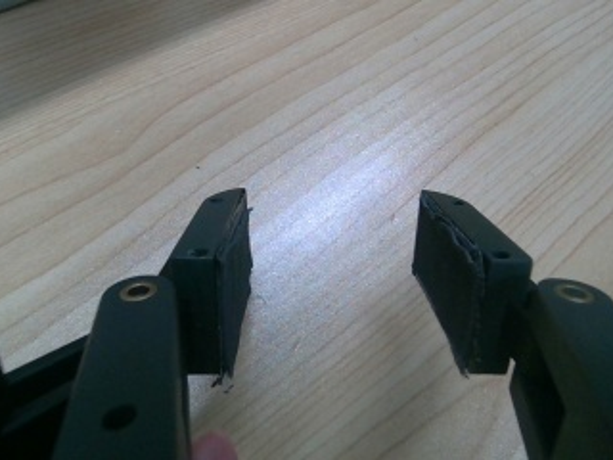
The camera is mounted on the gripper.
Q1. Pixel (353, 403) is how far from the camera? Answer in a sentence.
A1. The camera is separated from pixel (353, 403) by 108 millimeters.

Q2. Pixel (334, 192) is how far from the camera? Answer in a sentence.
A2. The camera is separated from pixel (334, 192) by 134 millimeters.

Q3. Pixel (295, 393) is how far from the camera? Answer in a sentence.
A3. The camera is separated from pixel (295, 393) by 107 millimeters.

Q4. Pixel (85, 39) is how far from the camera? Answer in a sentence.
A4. The camera is separated from pixel (85, 39) by 148 millimeters.

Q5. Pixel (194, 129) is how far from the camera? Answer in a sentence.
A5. The camera is separated from pixel (194, 129) by 138 millimeters.

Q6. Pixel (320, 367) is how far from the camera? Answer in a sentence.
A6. The camera is separated from pixel (320, 367) by 111 millimeters.

